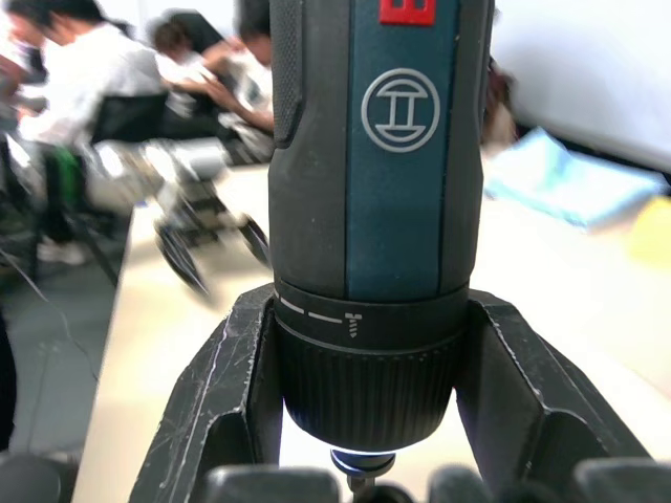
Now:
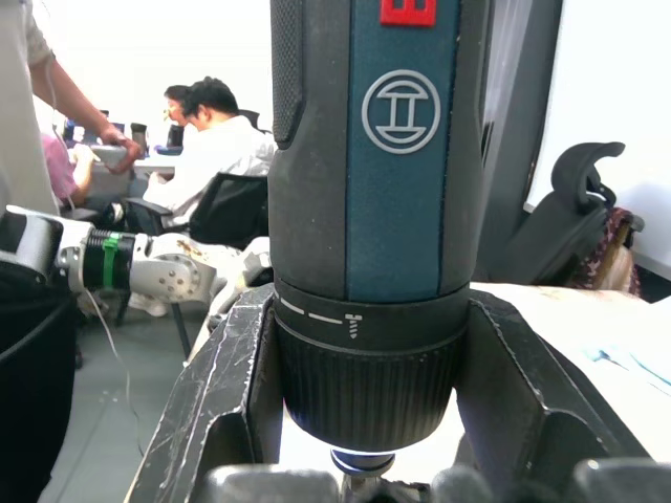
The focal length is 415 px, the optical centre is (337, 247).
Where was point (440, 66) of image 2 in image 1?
on the gripper
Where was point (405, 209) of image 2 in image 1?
moved
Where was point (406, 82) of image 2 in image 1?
moved
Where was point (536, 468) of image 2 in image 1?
on the gripper
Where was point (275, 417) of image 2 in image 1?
on the gripper
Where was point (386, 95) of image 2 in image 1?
moved
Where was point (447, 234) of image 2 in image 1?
on the gripper
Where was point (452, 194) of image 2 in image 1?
on the gripper
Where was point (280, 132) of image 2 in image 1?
on the gripper
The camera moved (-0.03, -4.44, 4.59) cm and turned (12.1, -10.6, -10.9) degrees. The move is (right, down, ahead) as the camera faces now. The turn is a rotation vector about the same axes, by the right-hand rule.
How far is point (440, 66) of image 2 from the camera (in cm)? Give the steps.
Same point in image 1: it moves with the camera, so can't triangulate
Estimated depth ≈ 6.2 cm
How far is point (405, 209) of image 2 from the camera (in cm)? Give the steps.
Same point in image 1: it moved, so can't triangulate
Estimated depth ≈ 6.5 cm
